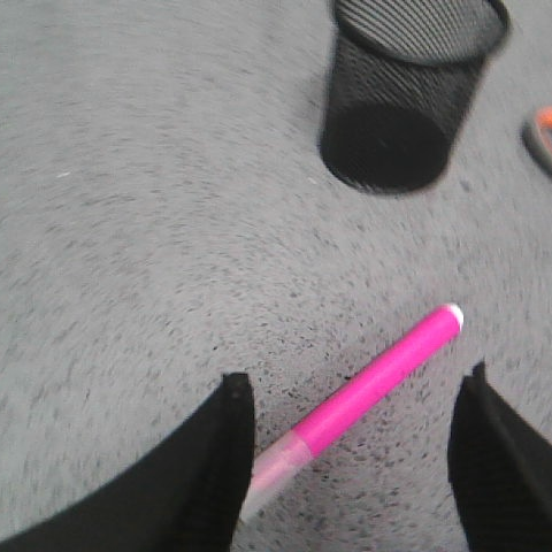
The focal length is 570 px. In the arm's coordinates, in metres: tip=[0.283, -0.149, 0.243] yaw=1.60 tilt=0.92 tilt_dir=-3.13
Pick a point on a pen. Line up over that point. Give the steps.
Pen: at (369, 398)
Spot straight below the gripper: (338, 514)
Gap right in the image ≈ 0.012 m
Gap up in the image ≈ 0.045 m
Image right, in the arm's axes = (cos(yaw), sin(yaw)) = (cos(1.60), sin(1.60)) = (-0.029, 1.000)
Image up, in the arm's axes = (-sin(yaw), cos(yaw)) = (-1.000, -0.029)
Move = gap right × image right + gap up × image up = 0.012 × (-0.029, 1.000) + 0.045 × (-1.000, -0.029) = (-0.045, 0.011) m
New position = tip + move = (0.283, -0.149) + (-0.045, 0.011) = (0.238, -0.138) m
Length of the move = √((-0.045)² + 0.011²) = 0.046 m
Lined up already (within 0.02 m)? 0.046 ≥ 0.02, so no
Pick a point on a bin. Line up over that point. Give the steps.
Bin: at (408, 85)
Spot straight below the gripper: (338, 514)
Gap right in the image ≈ 0.025 m
Gap up in the image ≈ 0.170 m
Image right, in the arm's axes = (cos(yaw), sin(yaw)) = (cos(1.60), sin(1.60)) = (-0.029, 1.000)
Image up, in the arm's axes = (-sin(yaw), cos(yaw)) = (-1.000, -0.029)
Move = gap right × image right + gap up × image up = 0.025 × (-0.029, 1.000) + 0.170 × (-1.000, -0.029) = (-0.171, 0.020) m
New position = tip + move = (0.283, -0.149) + (-0.171, 0.020) = (0.112, -0.129) m
Length of the move = √((-0.171)² + 0.020²) = 0.172 m
Lined up already (within 0.02 m)? 0.172 ≥ 0.02, so no
